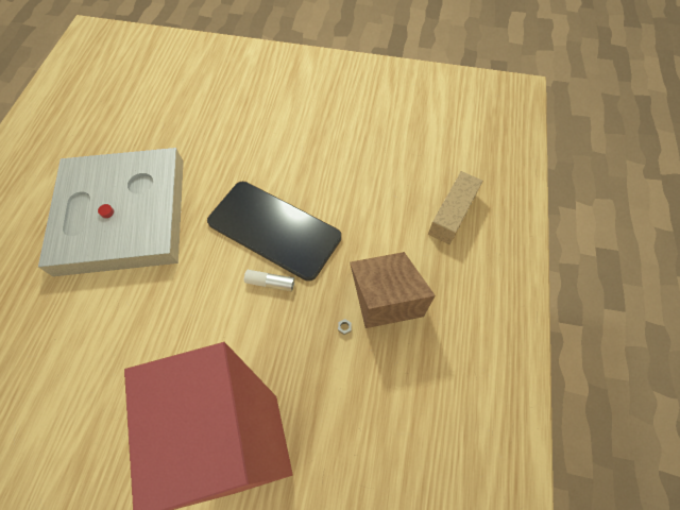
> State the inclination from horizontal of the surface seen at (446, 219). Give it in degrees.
0
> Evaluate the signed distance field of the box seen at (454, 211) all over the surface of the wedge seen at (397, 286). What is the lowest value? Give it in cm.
3.4
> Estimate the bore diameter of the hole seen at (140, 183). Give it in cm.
2.8
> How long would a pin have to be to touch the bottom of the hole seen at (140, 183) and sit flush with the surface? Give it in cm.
0.6
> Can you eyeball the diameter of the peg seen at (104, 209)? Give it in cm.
1.4
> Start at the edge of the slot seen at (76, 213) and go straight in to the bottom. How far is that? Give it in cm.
0.4
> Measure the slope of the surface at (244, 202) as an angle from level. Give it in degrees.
0
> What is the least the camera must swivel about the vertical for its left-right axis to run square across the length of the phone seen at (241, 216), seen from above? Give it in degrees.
59
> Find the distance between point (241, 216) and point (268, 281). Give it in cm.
8.8
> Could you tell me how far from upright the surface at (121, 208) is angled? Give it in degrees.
90
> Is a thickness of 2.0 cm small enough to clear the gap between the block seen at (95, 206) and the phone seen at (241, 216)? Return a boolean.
True
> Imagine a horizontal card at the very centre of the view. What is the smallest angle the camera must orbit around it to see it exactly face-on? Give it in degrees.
26
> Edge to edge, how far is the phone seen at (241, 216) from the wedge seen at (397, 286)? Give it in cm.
2.0
